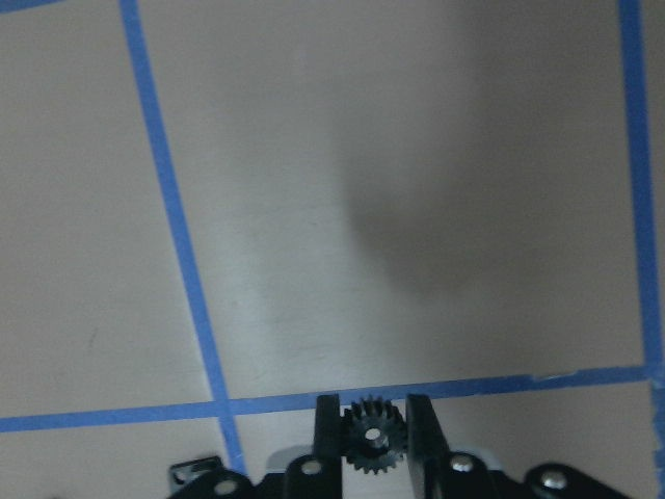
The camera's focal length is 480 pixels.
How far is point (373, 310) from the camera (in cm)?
26.6
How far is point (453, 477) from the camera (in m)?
0.11
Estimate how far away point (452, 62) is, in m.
0.24
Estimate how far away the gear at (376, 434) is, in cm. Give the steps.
Real span ≈ 1.7 cm
Edge pixels: (344, 437), (406, 433)
Span in the image = √((406 - 344)² + (437 - 433)²) = 62 px
Distance = focal length · real span / span in the image = 480 · 1.7 / 62 = 13.2 cm
